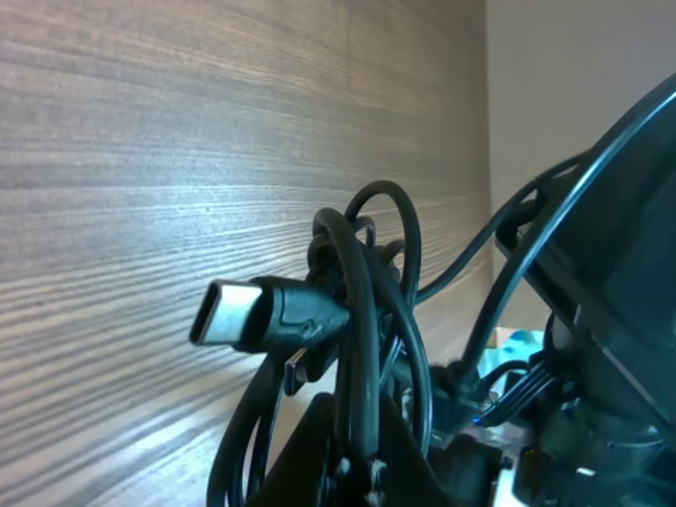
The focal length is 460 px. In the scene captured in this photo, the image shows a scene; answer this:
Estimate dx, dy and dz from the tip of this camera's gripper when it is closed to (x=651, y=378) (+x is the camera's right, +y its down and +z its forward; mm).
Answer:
(79, -2, 20)

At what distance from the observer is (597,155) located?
11.2 centimetres

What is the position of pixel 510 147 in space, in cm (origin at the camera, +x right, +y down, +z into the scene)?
(32.8, -20.2, 85.3)

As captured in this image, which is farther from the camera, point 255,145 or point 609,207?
point 255,145

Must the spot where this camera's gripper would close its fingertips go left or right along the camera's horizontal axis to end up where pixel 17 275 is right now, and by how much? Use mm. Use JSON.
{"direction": "left", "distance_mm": 172}

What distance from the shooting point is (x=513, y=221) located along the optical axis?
0.549 ft

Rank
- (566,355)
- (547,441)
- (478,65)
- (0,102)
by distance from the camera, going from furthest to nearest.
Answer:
(478,65) → (0,102) → (547,441) → (566,355)

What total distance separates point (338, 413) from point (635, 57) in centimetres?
87.7

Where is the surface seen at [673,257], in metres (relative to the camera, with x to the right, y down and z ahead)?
(0.082, 0.001, 0.107)

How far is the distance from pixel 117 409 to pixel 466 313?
24.51 inches

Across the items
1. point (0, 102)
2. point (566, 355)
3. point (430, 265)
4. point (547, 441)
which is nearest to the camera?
point (566, 355)

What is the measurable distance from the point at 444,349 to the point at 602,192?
0.626 m

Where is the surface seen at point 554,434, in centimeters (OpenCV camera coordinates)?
(9.8, 8.2, 20.2)

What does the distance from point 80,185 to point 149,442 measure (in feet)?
0.568

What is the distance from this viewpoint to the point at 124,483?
0.296m

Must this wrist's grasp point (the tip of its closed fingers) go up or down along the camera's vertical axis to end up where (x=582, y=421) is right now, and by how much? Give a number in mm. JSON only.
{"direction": "down", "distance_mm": 34}

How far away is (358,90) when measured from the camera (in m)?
0.499

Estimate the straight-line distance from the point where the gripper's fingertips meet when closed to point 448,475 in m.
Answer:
0.349

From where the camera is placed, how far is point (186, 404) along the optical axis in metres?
0.332

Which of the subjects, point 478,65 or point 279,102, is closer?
point 279,102

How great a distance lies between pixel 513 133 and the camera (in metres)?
0.848

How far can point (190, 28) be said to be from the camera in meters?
0.327

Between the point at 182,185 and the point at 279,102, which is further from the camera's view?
the point at 279,102

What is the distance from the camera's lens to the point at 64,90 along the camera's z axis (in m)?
0.261

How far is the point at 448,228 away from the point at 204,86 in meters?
0.470

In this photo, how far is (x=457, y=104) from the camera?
0.732 m

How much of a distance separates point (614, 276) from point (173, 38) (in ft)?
1.022
